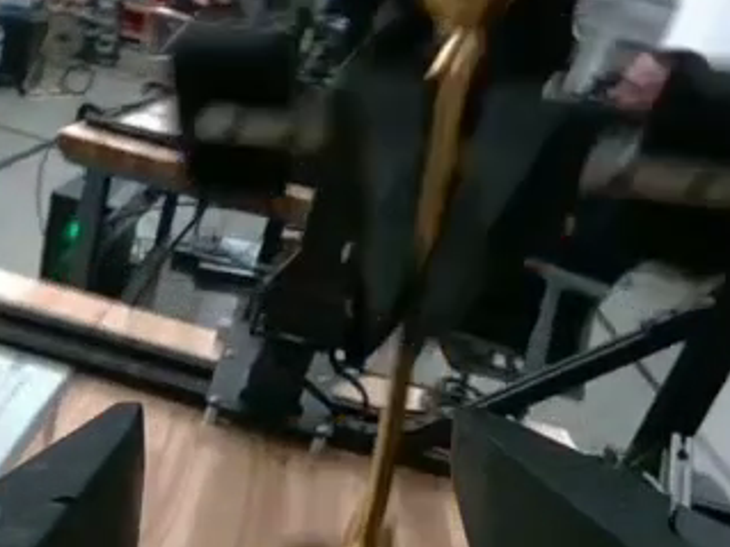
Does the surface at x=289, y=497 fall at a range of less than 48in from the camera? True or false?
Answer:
True.
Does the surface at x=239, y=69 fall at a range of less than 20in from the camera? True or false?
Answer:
True.
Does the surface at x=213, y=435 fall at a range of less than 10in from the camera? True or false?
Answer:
False.
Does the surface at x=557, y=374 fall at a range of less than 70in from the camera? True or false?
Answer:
True.
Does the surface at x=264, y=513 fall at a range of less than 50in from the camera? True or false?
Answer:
True.
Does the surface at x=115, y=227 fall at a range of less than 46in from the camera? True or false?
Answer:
False.
